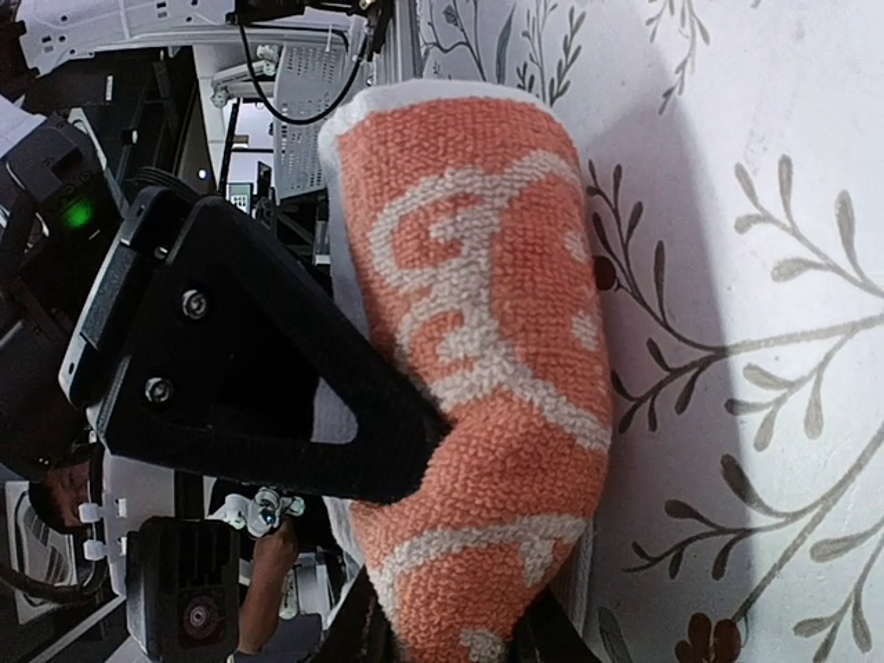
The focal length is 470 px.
The approach-axis offset between the TCP and the orange towel at (x=456, y=176) is 0.01 m.
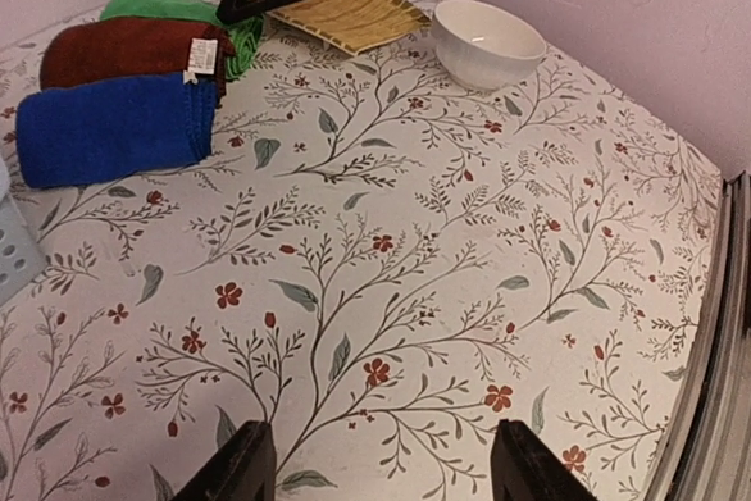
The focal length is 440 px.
The approach-axis offset between the TCP and the blue towel at (x=107, y=131) is 0.18 m.
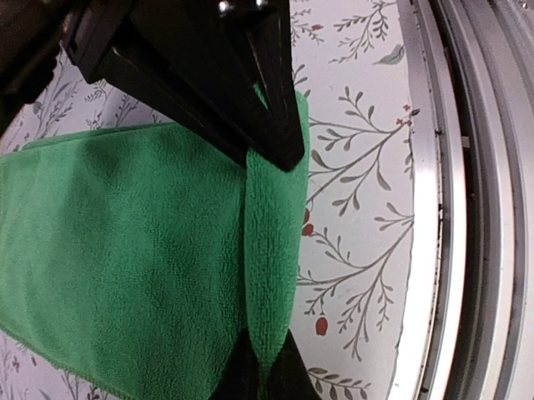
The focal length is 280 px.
The approach-axis offset between the TCP and the cloth at (x=148, y=250) is 0.05 m.
